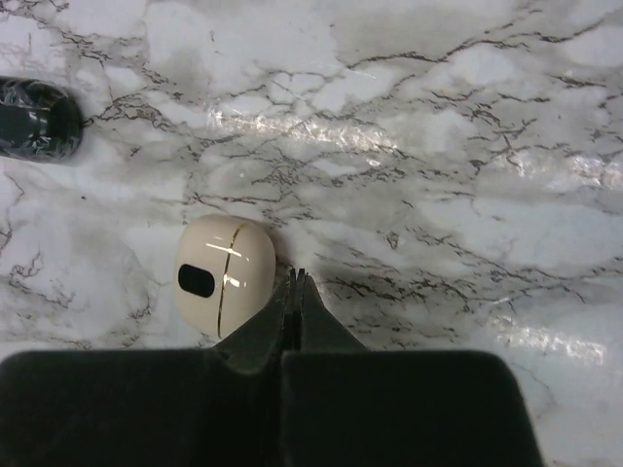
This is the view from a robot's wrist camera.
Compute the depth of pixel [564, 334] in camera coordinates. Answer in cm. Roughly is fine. Roughly 14 cm.
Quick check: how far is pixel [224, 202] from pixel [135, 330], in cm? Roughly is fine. approx 9 cm
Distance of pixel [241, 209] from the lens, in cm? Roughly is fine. Depth: 18 cm.
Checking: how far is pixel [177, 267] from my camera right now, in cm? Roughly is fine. Its depth is about 16 cm.
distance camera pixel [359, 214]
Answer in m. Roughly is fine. Somewhere near 0.16 m.
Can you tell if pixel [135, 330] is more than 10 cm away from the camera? yes
